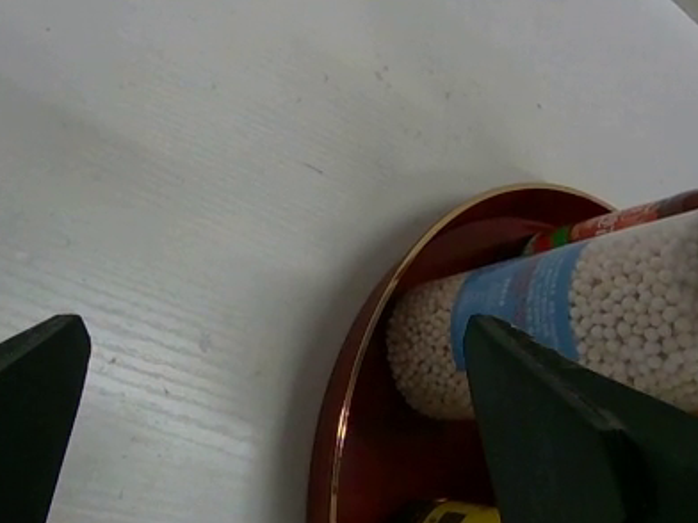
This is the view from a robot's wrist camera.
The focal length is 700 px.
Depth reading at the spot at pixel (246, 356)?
Along the camera's viewing axis, the spot at pixel (246, 356) is 9.9 in out.
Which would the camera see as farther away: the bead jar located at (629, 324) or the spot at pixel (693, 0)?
Of the bead jar located at (629, 324) and the spot at pixel (693, 0), the camera is farther from the spot at pixel (693, 0).
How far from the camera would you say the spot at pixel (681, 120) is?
Seen from the camera, the spot at pixel (681, 120) lies at a depth of 19.7 in.
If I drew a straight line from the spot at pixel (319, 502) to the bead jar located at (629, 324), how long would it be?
Between the spot at pixel (319, 502) and the bead jar located at (629, 324), the distance is 4.6 in.
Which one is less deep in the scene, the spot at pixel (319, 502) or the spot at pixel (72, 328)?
Looking at the spot at pixel (319, 502) and the spot at pixel (72, 328), the camera sits closer to the spot at pixel (72, 328).
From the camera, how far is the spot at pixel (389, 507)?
The range from the camera to the spot at pixel (389, 507) is 10.7 in.
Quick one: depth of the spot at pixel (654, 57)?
Looking through the camera, the spot at pixel (654, 57) is about 19.5 in away.
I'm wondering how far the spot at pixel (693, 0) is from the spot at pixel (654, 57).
The Euclidean distance from the spot at pixel (654, 57) to the spot at pixel (693, 0) measures 3.9 in.
